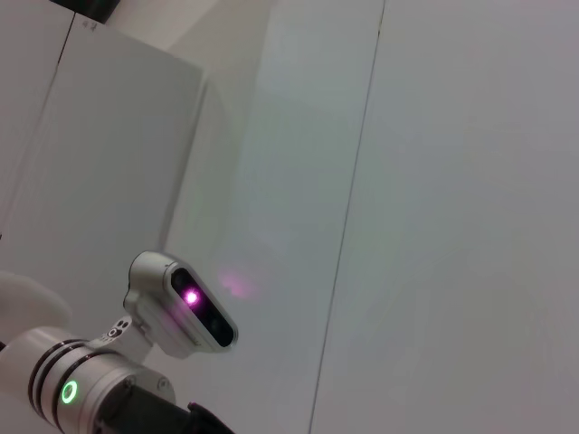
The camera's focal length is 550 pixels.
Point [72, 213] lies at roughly 1.3 metres from the camera.
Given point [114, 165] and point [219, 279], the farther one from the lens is point [114, 165].
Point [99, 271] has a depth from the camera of 1.4 metres.
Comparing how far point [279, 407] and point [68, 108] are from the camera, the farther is point [68, 108].
